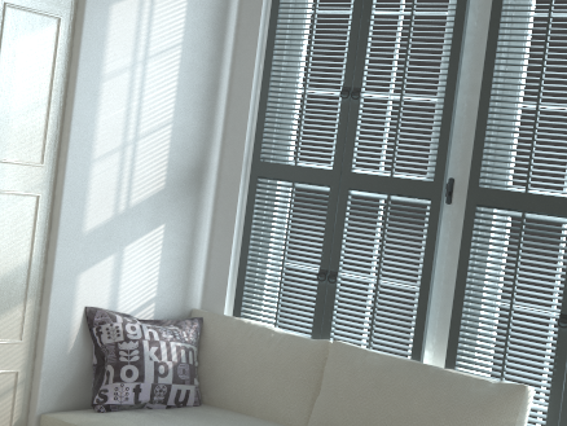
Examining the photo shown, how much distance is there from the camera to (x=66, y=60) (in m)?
3.94

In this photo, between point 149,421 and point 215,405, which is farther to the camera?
point 215,405

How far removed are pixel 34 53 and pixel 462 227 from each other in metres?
1.55

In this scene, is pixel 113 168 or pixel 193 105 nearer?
pixel 113 168

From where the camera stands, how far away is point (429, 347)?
398 centimetres

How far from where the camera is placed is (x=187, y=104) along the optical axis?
4.38 meters

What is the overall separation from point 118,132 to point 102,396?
0.94m

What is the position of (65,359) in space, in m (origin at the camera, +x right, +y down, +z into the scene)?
(-0.77, 0.52, 4.06)

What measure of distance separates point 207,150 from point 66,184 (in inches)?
28.3

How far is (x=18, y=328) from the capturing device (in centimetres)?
393

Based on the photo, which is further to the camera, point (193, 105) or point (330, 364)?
point (193, 105)

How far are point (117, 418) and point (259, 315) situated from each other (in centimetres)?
73

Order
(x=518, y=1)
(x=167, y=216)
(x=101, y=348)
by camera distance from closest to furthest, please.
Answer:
1. (x=518, y=1)
2. (x=101, y=348)
3. (x=167, y=216)

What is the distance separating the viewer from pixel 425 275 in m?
3.94

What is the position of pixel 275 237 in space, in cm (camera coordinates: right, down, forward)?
(-3, 9, 436)

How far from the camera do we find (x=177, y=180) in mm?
4394

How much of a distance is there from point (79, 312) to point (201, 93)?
977 millimetres

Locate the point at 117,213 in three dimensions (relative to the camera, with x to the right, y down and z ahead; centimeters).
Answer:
(-60, 0, 417)

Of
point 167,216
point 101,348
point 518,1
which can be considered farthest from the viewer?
point 167,216

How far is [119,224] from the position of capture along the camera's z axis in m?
4.18

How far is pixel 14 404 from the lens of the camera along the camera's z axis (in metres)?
3.94

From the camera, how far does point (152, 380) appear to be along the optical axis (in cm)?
410

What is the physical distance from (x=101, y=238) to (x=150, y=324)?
1.28 feet
